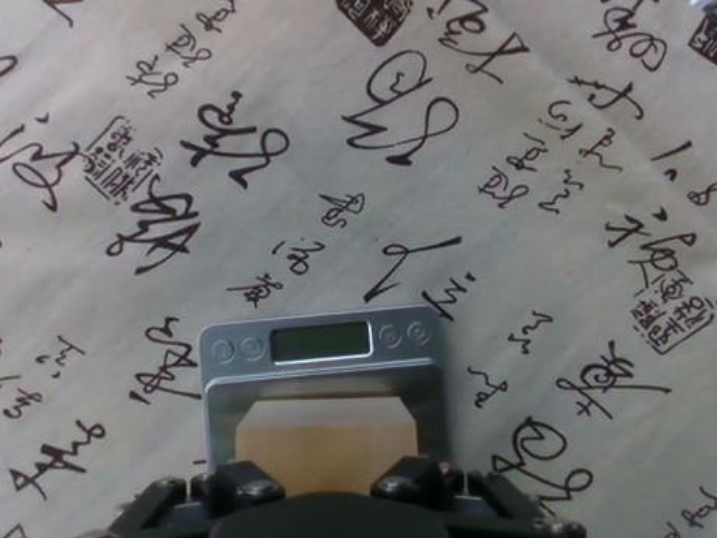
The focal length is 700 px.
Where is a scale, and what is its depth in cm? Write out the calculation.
Pixel: (352, 355)
Endpoints: (202, 395), (444, 382)
Size in the image = √((444 − 202)² + (395 − 382)²) = 242 px
Physical size ≈ 10.2 cm
Depth = focal length × physical size / size in the image = 700 × 10.2 / 242 = 29.5 cm
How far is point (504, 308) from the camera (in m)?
0.309
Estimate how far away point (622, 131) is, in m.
0.313
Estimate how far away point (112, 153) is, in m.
0.307
